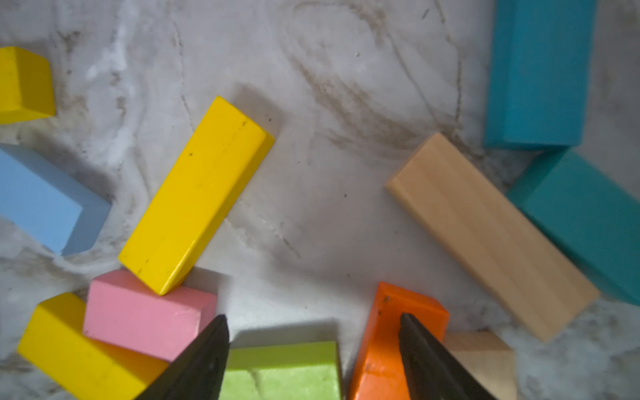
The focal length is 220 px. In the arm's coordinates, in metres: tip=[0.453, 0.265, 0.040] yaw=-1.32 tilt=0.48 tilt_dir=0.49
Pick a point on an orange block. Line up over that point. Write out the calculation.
Orange block: pixel (381, 341)
Where the gripper would land: (321, 304)
Offset right in the picture: about 0.028 m
Offset up in the picture: about -0.008 m
Picture right, in the arm's axes = (cos(yaw), sin(yaw)) = (cos(-1.32), sin(-1.32)) = (0.248, -0.969)
Picture up, in the arm's axes = (-sin(yaw), cos(yaw)) = (0.969, 0.248)
Move = offset right * picture right + offset up * picture up = 0.028 * (0.248, -0.969) + (-0.008) * (0.969, 0.248) = (-0.001, -0.029) m
Goal = tip + move = (0.453, 0.265) + (-0.001, -0.029) = (0.452, 0.236) m
Distance to move = sqrt((-0.001)^2 + (-0.029)^2) = 0.029 m
Lined up before moving (within 0.02 m)? 0.029 >= 0.02, so no
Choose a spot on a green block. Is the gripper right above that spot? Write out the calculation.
Green block: pixel (280, 370)
Where the gripper would land: (321, 304)
Offset right in the picture: about -0.018 m
Offset up in the picture: about -0.024 m
Picture right, in the arm's axes = (cos(yaw), sin(yaw)) = (cos(-1.32), sin(-1.32)) = (0.248, -0.969)
Picture up, in the arm's axes = (-sin(yaw), cos(yaw)) = (0.969, 0.248)
Move = offset right * picture right + offset up * picture up = -0.018 * (0.248, -0.969) + (-0.024) * (0.969, 0.248) = (-0.028, 0.011) m
Goal = tip + move = (0.453, 0.265) + (-0.028, 0.011) = (0.425, 0.276) m
Distance to move = sqrt((-0.028)^2 + 0.011^2) = 0.030 m
Lined up (within 0.02 m)? 0.030 >= 0.02, so no
